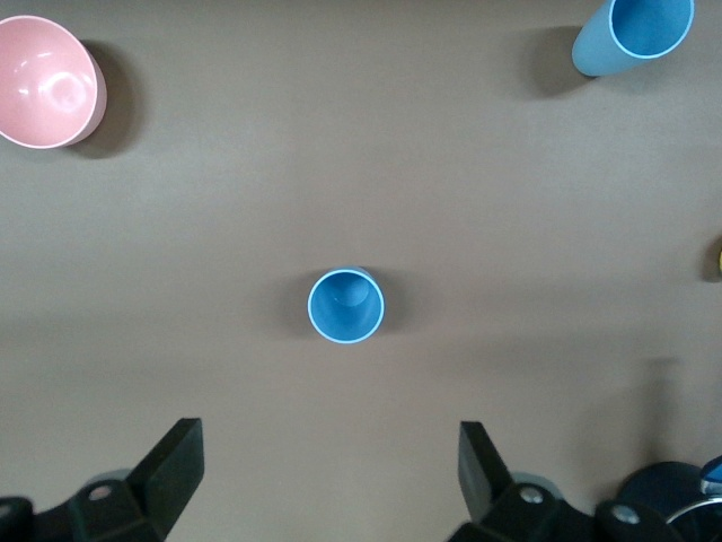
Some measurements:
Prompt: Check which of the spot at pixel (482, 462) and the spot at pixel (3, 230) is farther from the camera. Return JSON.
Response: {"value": "spot at pixel (3, 230)"}

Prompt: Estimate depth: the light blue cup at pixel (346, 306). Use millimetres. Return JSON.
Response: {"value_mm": 554}

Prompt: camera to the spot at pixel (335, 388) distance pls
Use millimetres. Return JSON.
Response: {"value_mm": 576}

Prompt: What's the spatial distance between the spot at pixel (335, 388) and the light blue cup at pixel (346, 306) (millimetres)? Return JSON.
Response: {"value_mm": 114}

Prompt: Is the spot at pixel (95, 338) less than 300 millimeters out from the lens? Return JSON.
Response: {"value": false}

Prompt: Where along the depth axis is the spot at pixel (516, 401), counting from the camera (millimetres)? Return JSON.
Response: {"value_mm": 576}

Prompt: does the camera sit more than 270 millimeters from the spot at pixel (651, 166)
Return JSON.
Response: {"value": true}

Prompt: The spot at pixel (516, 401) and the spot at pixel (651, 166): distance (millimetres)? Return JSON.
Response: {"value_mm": 338}

